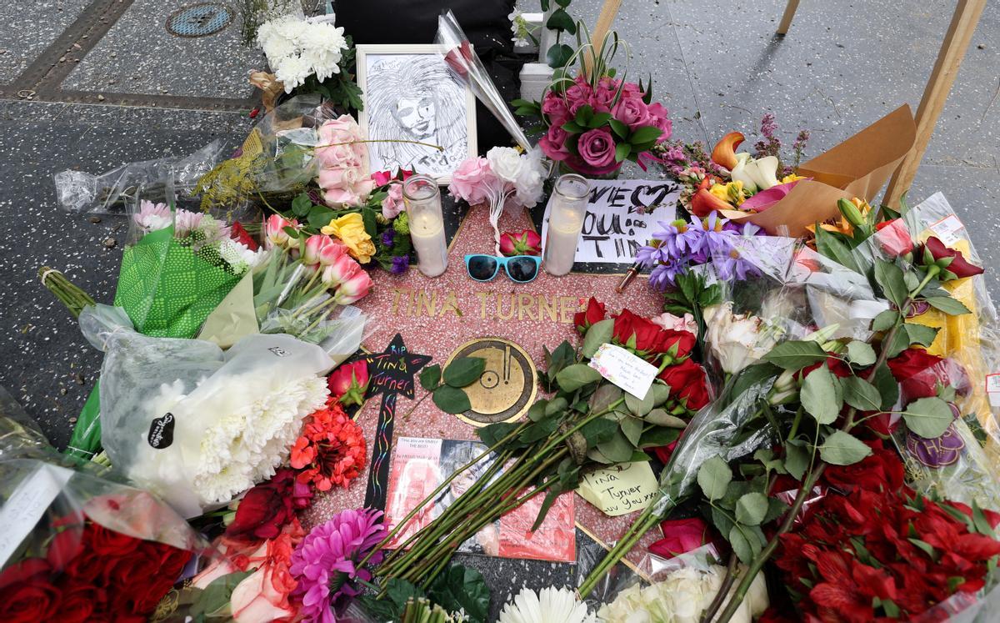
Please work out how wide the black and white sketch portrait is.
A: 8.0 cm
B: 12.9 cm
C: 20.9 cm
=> C: 20.9 cm
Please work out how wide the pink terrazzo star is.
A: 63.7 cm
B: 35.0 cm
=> A: 63.7 cm
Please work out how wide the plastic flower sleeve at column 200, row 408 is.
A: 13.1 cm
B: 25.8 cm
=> B: 25.8 cm
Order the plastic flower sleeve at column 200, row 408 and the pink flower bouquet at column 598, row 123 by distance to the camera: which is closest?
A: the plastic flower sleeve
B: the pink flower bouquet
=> A: the plastic flower sleeve
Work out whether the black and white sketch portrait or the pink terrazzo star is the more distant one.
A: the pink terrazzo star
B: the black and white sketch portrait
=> B: the black and white sketch portrait
